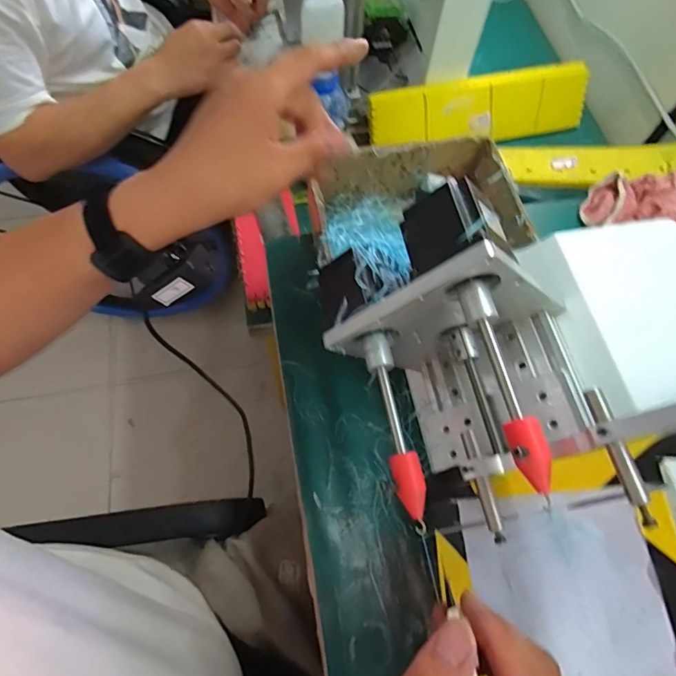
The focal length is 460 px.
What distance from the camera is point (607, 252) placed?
1.264 feet

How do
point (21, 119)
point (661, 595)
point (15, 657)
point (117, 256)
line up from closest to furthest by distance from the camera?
point (15, 657) < point (661, 595) < point (117, 256) < point (21, 119)

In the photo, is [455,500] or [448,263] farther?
[455,500]

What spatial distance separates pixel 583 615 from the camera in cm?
27.4

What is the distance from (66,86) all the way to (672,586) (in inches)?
39.71

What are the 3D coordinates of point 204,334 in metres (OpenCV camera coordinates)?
(-0.351, -0.008, 1.197)

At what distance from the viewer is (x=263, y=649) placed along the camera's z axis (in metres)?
0.478

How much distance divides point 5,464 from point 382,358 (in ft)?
4.406

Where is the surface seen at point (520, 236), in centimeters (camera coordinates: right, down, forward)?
(16.9, -9.4, 42.2)

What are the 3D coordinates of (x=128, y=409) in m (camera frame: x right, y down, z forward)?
(-0.534, 0.183, 1.163)

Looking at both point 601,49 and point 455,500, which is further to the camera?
point 601,49

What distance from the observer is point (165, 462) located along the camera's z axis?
1.114 meters

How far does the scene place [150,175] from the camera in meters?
0.315

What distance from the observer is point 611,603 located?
0.269 meters

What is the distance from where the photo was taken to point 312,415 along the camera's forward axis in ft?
1.465

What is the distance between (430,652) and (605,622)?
0.125 m

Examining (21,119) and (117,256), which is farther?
(21,119)

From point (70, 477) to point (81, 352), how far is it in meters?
0.357

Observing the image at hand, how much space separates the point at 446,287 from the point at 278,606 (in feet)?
1.203

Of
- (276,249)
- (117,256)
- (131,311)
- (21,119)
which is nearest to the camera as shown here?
(117,256)

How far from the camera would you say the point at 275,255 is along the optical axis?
0.517 metres

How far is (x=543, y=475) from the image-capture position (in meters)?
0.245

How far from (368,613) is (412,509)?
0.137 meters
